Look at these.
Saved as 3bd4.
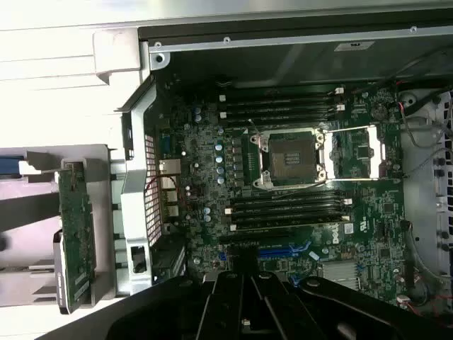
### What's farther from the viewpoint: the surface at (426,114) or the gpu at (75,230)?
the surface at (426,114)

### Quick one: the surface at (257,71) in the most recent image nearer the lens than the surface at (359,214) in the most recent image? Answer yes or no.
yes

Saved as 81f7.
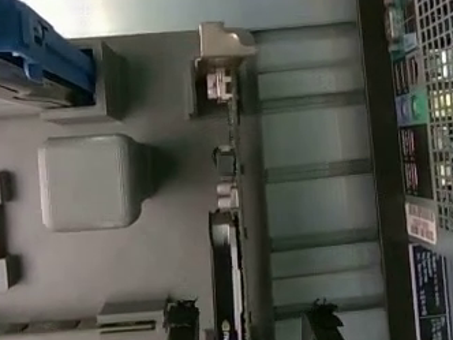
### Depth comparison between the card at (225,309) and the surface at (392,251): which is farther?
the surface at (392,251)

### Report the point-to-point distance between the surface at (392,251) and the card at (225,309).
4.5 inches

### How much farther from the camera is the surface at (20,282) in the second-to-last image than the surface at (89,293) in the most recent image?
2.3 inches

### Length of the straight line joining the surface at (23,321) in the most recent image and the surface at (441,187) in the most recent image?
9.2 inches

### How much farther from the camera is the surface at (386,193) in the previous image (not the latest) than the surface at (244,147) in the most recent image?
2.1 inches

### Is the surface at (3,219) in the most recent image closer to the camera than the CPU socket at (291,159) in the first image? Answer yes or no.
yes

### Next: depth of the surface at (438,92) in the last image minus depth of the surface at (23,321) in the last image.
-2.5 inches

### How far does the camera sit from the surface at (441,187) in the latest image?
9.8 inches

